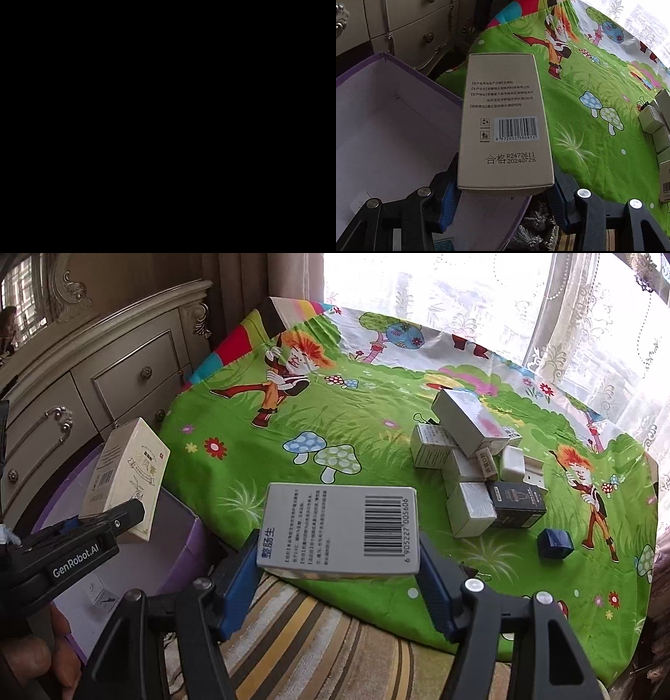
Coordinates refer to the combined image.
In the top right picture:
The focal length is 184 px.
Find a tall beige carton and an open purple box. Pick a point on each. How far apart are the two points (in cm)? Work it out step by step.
Tall beige carton: at (504, 123), depth ≈ 10.4 cm
Open purple box: at (366, 129), depth ≈ 27.5 cm
Offset in the image plane ≈ 26.0 cm
Depth offset = 27.5 - 10.4 = 17.1 cm
Distance = √(offset in the image plane² + depth offset²) = √(26.0² + 17.1²) = 31.1 cm
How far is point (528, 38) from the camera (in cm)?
32.5
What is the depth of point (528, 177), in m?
0.09
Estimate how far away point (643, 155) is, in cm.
25.3
